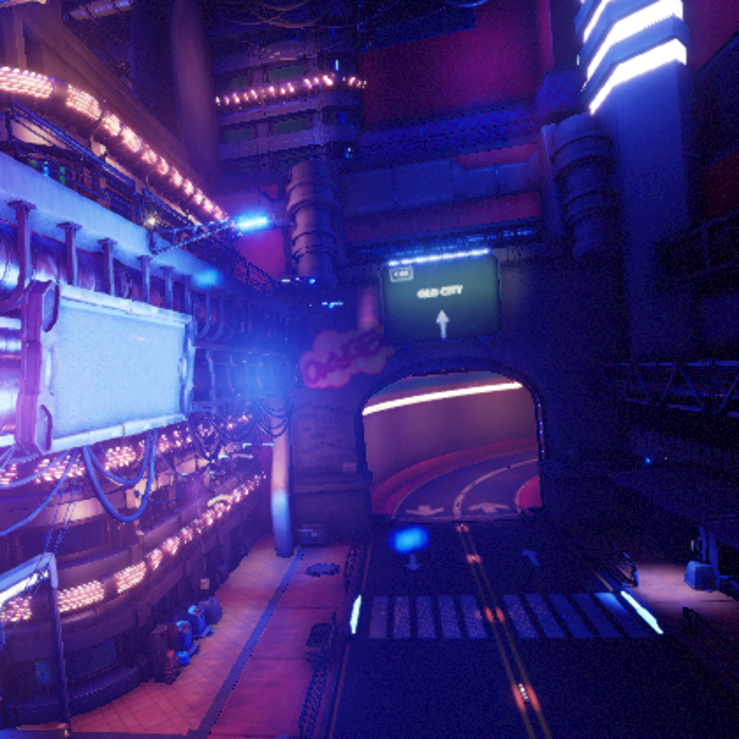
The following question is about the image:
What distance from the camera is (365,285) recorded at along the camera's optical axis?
38.8 metres

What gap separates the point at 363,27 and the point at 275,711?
5211cm

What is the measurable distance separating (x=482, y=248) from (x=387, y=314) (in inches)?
339

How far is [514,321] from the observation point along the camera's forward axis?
3875cm

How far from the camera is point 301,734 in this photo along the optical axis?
16159 millimetres

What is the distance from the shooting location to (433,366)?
4158 cm

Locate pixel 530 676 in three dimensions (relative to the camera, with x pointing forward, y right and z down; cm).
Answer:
(2121, 573, 1130)

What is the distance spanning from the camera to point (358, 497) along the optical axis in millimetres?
38826

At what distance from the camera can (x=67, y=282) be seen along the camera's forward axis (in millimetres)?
11048

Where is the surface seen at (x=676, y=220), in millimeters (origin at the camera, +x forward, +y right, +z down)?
(35694, 17341, -8475)

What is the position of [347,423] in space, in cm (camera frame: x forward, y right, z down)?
(3930, -177, 382)

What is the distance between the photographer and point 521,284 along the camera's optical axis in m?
38.7

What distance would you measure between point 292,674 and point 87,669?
7844 millimetres

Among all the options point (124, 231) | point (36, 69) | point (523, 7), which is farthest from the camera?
point (523, 7)

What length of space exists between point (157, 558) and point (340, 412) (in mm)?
18855

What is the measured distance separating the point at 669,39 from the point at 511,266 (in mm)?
14801

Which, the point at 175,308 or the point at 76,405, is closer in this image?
the point at 76,405

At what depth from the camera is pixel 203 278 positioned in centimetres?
1863

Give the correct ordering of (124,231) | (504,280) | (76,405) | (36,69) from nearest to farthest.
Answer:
(76,405), (124,231), (36,69), (504,280)

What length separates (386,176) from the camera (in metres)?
40.6

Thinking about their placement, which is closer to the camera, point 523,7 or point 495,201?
point 495,201

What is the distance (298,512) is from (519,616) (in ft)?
57.3

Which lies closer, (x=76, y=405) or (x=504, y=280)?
(x=76, y=405)
